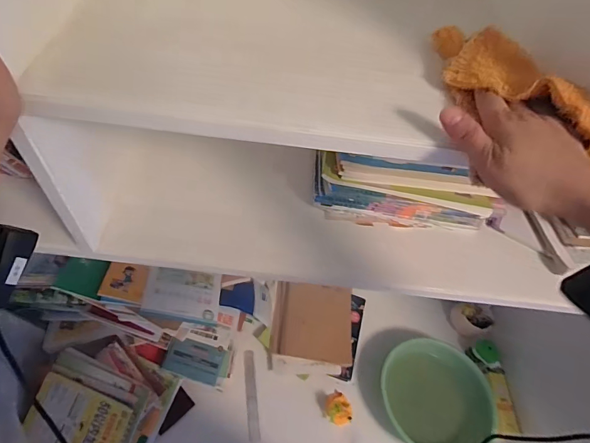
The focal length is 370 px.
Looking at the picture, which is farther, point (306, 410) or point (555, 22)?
point (306, 410)

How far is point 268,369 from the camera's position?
3.325 ft

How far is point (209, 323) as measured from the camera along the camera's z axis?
0.860 m

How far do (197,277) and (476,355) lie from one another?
0.791 m

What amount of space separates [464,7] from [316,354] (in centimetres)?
88.4

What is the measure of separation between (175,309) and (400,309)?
2.224ft

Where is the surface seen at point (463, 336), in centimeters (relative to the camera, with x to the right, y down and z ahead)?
(47.3, 32.9, 114.4)

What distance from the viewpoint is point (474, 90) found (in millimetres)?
337

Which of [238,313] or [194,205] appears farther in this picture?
[238,313]

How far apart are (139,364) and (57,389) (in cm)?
19.0

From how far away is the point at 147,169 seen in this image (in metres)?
0.543

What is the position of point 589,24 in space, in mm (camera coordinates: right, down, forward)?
(249, -170, 345)

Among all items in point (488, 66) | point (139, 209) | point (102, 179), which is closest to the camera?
point (488, 66)

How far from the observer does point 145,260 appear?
0.558 meters

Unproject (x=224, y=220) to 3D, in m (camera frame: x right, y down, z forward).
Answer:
(-0.124, -0.002, 0.622)

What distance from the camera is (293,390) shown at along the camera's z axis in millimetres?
1014

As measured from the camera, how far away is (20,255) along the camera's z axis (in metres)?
0.303

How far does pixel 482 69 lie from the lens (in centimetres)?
33.7

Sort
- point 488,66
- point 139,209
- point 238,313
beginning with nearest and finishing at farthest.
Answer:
1. point 488,66
2. point 139,209
3. point 238,313

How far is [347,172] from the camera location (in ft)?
1.705

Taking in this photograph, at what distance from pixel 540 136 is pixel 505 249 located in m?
0.362

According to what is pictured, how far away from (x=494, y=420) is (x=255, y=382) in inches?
23.02
